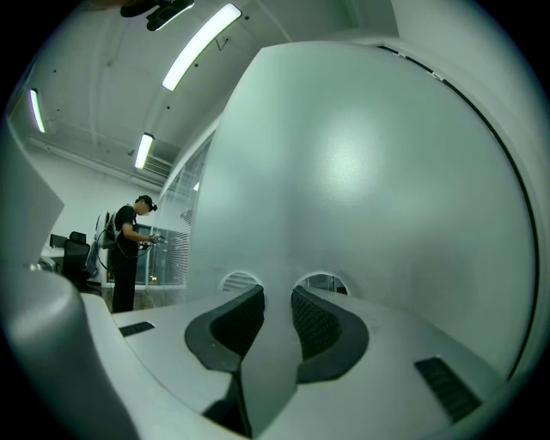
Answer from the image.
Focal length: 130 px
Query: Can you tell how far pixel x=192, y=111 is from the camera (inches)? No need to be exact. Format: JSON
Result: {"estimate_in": 74}
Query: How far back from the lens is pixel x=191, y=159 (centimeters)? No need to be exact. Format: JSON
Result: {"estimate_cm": 149}
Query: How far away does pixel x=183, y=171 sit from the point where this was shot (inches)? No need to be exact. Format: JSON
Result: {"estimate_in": 62}
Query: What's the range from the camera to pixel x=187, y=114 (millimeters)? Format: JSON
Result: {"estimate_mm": 1925}
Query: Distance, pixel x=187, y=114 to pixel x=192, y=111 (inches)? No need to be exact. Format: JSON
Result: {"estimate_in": 5}
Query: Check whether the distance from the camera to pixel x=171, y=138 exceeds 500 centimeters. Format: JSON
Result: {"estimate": false}
